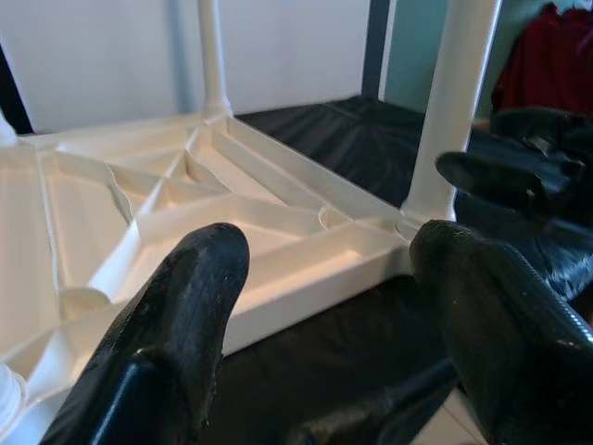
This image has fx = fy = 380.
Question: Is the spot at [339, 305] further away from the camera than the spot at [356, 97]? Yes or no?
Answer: no

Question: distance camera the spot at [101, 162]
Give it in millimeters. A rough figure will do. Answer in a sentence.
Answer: The range from the camera to the spot at [101, 162] is 473 mm.

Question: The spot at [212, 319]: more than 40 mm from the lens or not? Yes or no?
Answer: yes

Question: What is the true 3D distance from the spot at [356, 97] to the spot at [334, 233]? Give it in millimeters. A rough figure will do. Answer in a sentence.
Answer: The segment joining the spot at [356, 97] and the spot at [334, 233] has a length of 705 mm.

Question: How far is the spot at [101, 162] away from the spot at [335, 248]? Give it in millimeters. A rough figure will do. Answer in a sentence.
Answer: The real-world distance between the spot at [101, 162] and the spot at [335, 248] is approximately 325 mm.

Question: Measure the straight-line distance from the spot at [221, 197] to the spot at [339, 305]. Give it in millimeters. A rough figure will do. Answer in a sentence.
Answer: The spot at [221, 197] and the spot at [339, 305] sit about 179 mm from each other.

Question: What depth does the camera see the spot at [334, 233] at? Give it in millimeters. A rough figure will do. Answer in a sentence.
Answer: The spot at [334, 233] appears at a camera distance of 358 mm.

